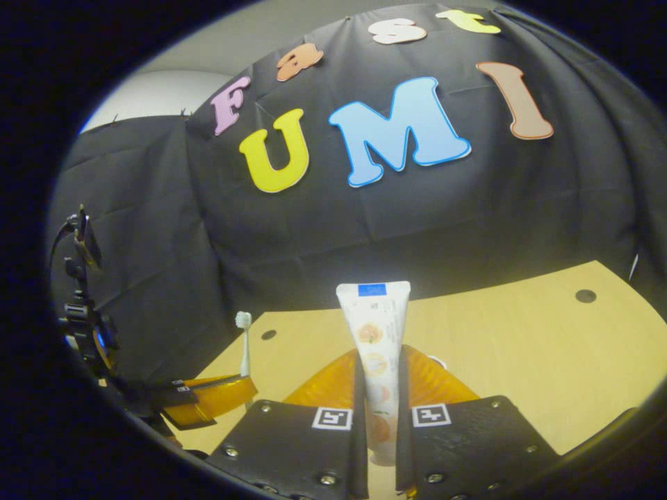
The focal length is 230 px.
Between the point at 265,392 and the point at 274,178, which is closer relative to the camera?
the point at 265,392

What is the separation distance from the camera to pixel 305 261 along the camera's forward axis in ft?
2.535

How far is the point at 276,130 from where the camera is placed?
70.9 centimetres

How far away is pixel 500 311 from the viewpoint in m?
0.347

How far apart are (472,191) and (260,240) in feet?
2.449

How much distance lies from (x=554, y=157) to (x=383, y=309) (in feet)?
2.079

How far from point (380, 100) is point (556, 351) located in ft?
2.594

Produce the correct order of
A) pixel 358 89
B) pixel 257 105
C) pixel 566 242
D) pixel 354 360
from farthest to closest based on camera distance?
pixel 257 105 → pixel 358 89 → pixel 566 242 → pixel 354 360

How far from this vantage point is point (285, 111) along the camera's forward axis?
0.673m

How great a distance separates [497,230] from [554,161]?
289 mm

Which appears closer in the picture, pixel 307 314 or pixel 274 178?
pixel 307 314

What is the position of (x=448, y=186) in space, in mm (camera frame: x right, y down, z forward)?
(277, -184, 480)

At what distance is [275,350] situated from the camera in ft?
1.685

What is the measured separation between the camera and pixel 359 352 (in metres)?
0.122

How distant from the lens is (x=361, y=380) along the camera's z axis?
0.326 feet

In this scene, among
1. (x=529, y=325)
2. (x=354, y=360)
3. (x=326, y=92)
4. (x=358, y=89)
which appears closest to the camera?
(x=354, y=360)

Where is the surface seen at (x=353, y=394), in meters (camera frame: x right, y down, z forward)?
(0.005, 0.076, 0.083)

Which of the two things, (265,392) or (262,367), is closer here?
(265,392)

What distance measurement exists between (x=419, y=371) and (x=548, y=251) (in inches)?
23.66

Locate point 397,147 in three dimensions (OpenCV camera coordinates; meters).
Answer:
(0.155, -0.312, 0.520)

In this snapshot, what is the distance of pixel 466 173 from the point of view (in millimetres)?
447

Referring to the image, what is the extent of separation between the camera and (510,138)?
1.162ft

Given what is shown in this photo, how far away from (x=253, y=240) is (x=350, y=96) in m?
0.687
